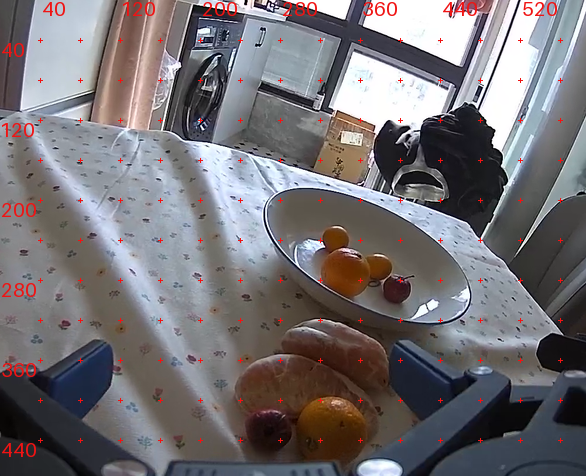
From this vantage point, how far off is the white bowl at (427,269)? 43.1 cm
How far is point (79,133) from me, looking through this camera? 48.2 cm
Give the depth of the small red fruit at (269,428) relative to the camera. 21.2 cm
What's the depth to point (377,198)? 62.4 cm
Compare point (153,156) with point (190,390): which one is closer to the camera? point (190,390)
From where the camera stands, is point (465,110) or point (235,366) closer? point (235,366)
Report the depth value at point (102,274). 27.7 cm
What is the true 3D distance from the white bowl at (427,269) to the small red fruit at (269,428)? 27.4 cm
